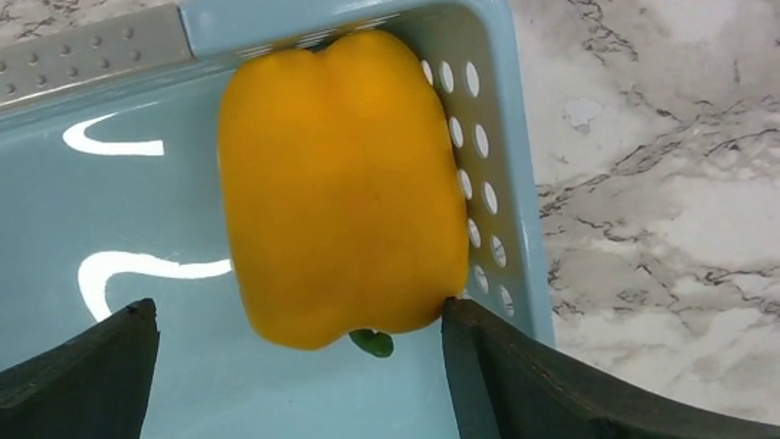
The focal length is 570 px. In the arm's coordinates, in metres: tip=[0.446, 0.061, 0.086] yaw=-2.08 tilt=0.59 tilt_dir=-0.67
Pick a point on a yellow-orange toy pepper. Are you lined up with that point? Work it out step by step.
Yellow-orange toy pepper: at (343, 199)
Going straight down, the gripper lands at: (301, 314)
Gap right in the image ≈ 0.011 m
Gap up in the image ≈ 0.030 m
Image right, in the arm's axes = (cos(yaw), sin(yaw)) = (cos(-2.08), sin(-2.08)) = (-0.487, -0.873)
Image up, in the arm's axes = (-sin(yaw), cos(yaw)) = (0.873, -0.487)
Move = gap right · image right + gap up · image up = 0.011 · (-0.487, -0.873) + 0.030 · (0.873, -0.487) = (0.021, -0.024) m
New position = tip + move = (0.446, 0.061) + (0.021, -0.024) = (0.467, 0.037) m
Length of the move = √(0.021² + (-0.024)²) = 0.032 m
Lined up (within 0.02 m)? 0.032 ≥ 0.02, so no
